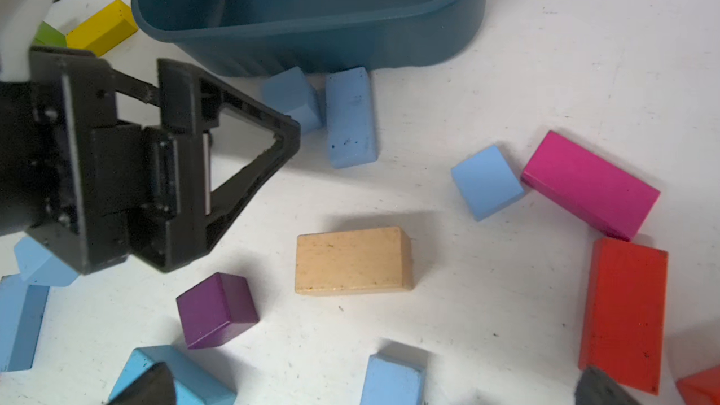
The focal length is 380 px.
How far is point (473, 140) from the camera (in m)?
0.24
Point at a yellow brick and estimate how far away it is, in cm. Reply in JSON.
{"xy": [98, 35], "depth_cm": 33.7}
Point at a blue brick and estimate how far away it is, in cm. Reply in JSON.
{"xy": [489, 186], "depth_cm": 21.2}
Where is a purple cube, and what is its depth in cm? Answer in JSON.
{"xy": [218, 313], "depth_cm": 21.0}
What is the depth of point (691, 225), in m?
0.20
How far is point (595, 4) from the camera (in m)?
0.25
